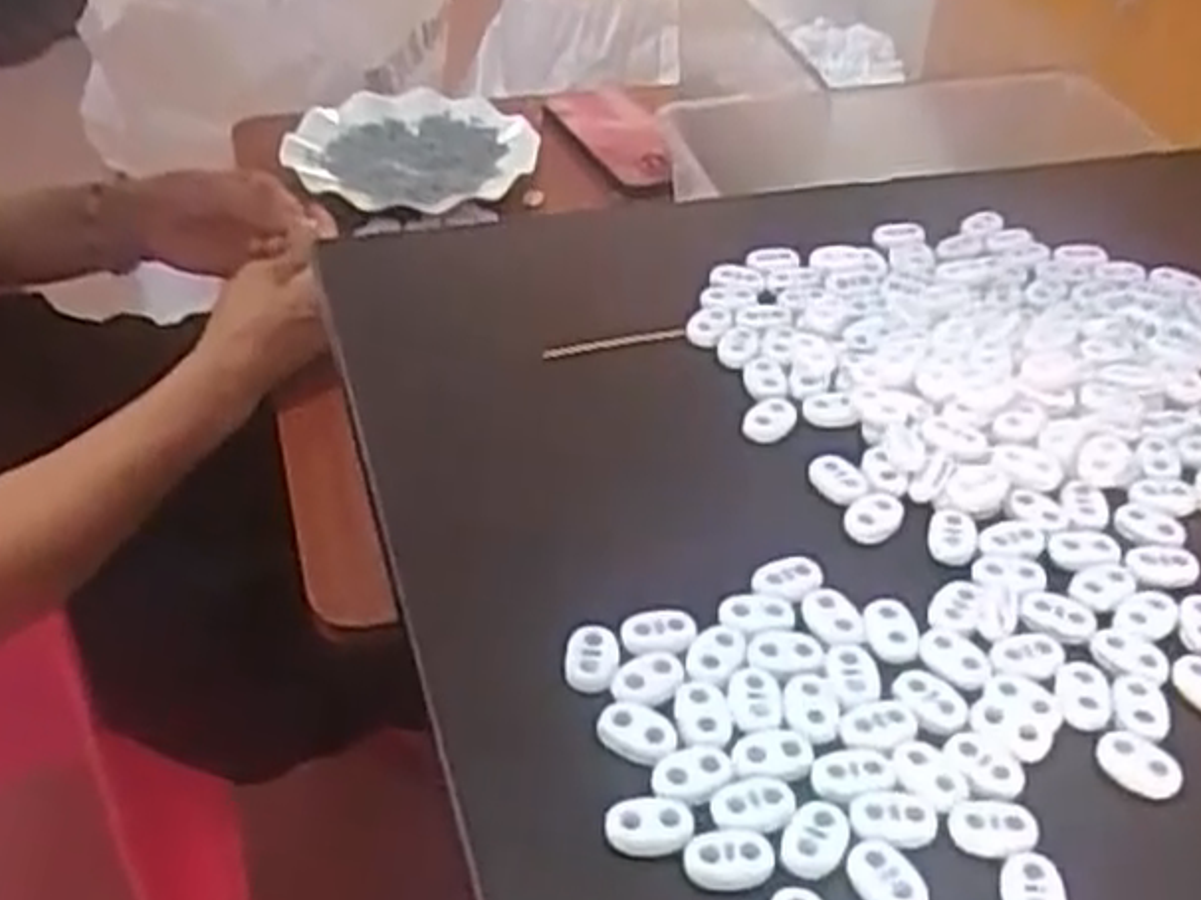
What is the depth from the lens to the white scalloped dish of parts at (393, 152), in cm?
108.1
